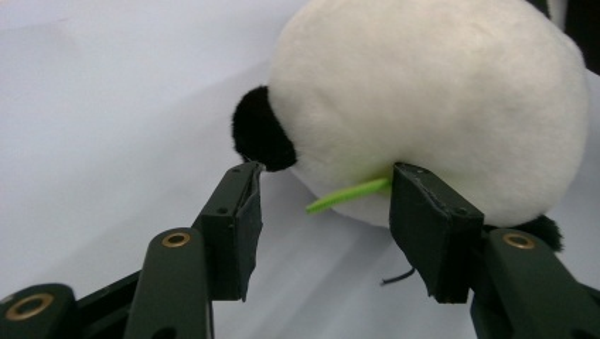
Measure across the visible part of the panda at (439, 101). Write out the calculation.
Physical size ≈ 12.2 cm
Opposite edges: (270, 72), (587, 127)
Apparent size = √((587 − 270)² + (127 − 72)²) = 322 px
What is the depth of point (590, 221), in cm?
23.3
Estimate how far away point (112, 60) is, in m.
0.209
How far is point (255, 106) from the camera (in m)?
0.129
